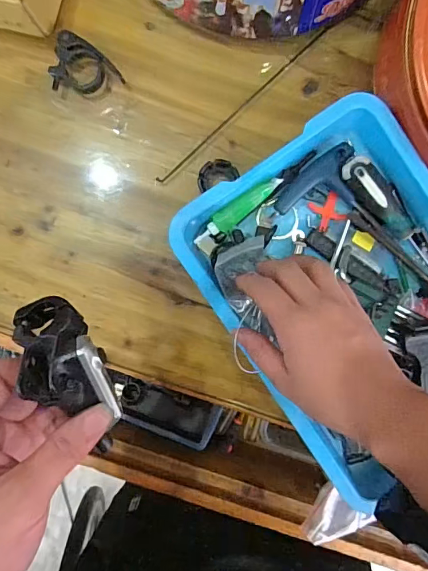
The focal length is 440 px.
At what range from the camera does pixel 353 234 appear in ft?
1.35

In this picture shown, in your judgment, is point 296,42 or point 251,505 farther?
point 251,505

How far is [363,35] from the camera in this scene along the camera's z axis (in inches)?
16.73

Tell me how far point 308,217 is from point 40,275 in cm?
26.7

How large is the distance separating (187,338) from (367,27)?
1.151 feet

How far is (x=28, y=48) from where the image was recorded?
16.71 inches

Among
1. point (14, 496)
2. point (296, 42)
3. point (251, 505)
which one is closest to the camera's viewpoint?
point (14, 496)

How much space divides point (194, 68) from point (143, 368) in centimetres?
30.4

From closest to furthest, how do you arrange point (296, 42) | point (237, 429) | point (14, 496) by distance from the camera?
1. point (14, 496)
2. point (296, 42)
3. point (237, 429)

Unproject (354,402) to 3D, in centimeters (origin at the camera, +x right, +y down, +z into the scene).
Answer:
(9.0, 7.5, 28.0)

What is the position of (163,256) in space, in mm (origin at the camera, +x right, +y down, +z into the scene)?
(-49, -28, 430)

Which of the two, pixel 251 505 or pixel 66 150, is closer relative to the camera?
pixel 66 150

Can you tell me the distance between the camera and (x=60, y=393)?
23.5cm

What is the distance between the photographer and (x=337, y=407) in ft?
0.93

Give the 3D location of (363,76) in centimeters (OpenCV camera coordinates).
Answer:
(14.6, -20.4, 42.6)

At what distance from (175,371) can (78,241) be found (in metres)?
0.16

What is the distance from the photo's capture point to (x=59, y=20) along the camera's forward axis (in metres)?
0.42

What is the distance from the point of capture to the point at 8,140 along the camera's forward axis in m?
0.43

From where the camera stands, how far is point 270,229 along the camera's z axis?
0.41 m

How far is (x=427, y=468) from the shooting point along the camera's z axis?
0.26m

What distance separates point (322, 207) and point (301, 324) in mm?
161

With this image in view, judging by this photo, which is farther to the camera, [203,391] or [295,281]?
[203,391]

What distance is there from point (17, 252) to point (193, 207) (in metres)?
0.18
